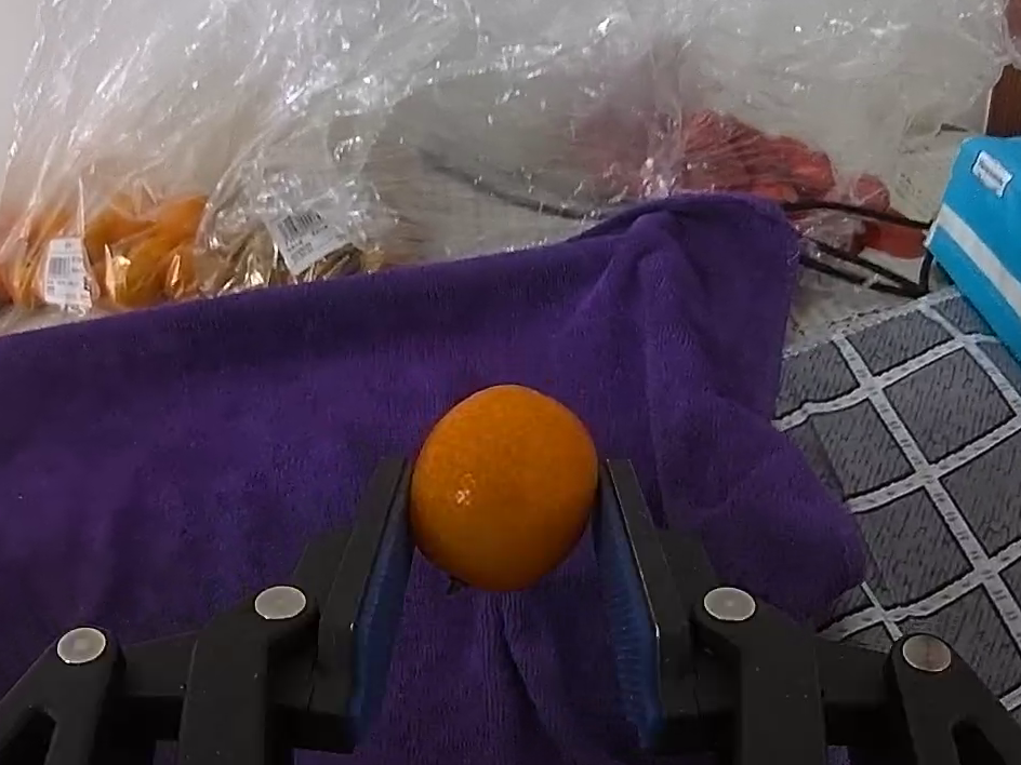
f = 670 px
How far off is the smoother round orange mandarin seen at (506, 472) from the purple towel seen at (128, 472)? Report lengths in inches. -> Somewhere around 7.5 inches.
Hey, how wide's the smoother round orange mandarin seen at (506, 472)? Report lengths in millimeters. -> Maybe 30 millimeters.
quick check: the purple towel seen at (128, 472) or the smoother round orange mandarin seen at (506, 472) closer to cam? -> It's the smoother round orange mandarin.
